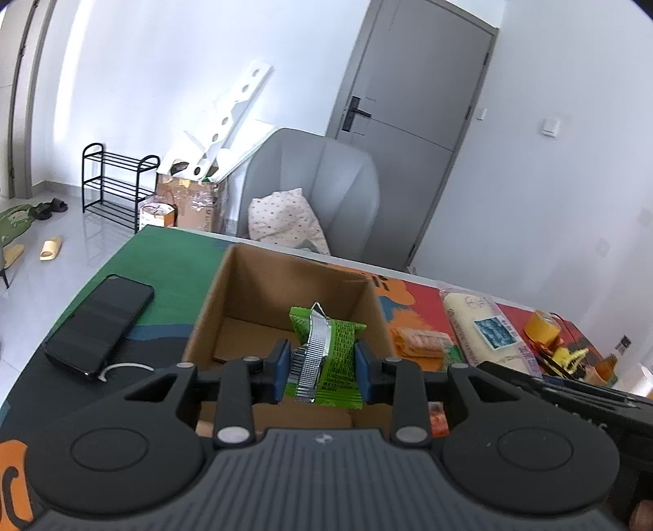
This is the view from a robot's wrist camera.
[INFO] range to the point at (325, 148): 1.05 metres
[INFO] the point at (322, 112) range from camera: 1.70 metres
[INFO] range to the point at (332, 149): 1.05 metres
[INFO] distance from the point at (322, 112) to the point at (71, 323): 1.81 metres
